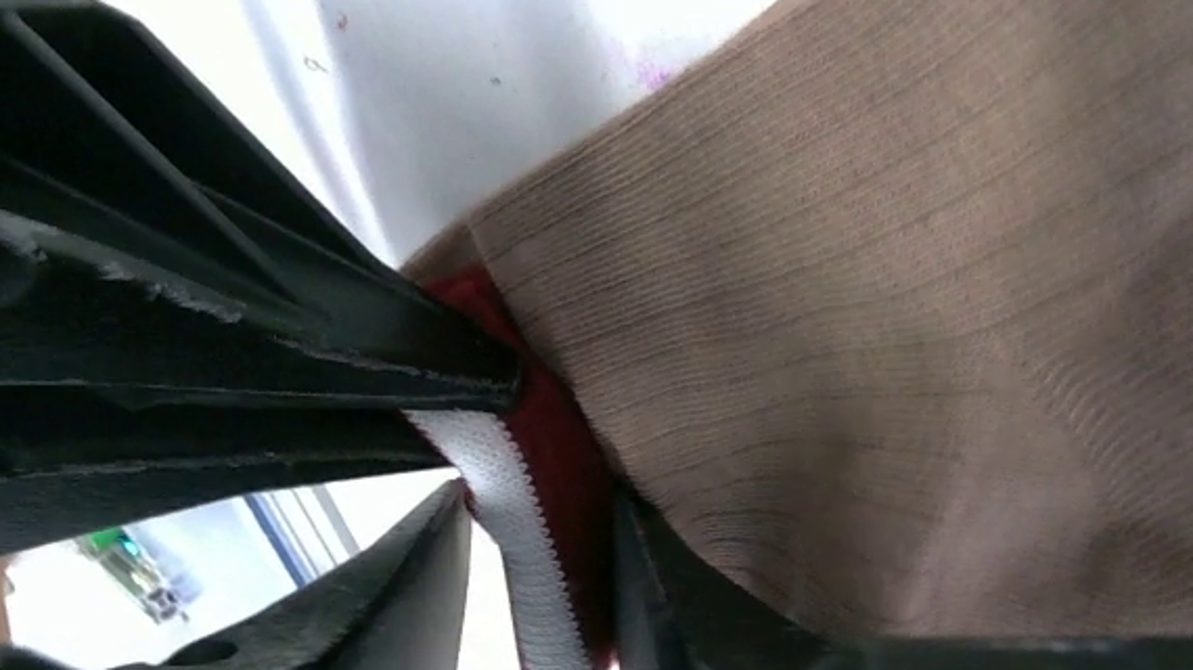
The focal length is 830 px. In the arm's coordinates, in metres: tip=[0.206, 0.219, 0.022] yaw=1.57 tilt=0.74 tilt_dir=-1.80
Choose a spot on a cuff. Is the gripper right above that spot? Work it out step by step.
Cuff: pixel (547, 620)
Spot straight below the gripper: (585, 459)
Gap right in the picture: about 0.016 m, after correcting for the viewing angle (in raw pixels, the point is left of the landing spot)
Gap up in the picture: about -0.006 m
Picture right, in the arm's axes = (cos(yaw), sin(yaw)) = (cos(1.57), sin(1.57)) = (0.001, 1.000)
Picture up, in the arm's axes = (-sin(yaw), cos(yaw)) = (-1.000, 0.001)
Move = gap right * picture right + gap up * picture up = 0.016 * (0.001, 1.000) + (-0.006) * (-1.000, 0.001) = (0.006, 0.016) m
Goal = tip + move = (0.206, 0.219) + (0.006, 0.016) = (0.212, 0.235) m
Distance to move = sqrt(0.006^2 + 0.016^2) = 0.017 m
Lined up (within 0.02 m)? 0.017 < 0.02, so yes
